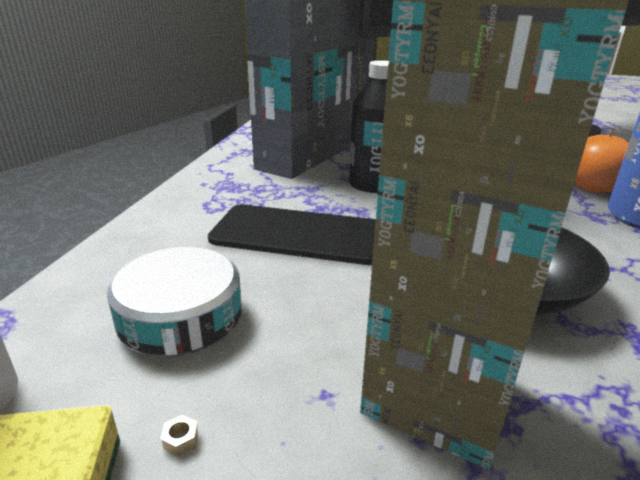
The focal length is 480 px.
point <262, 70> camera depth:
519 mm
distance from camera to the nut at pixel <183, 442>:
236 mm
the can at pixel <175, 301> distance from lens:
292 mm
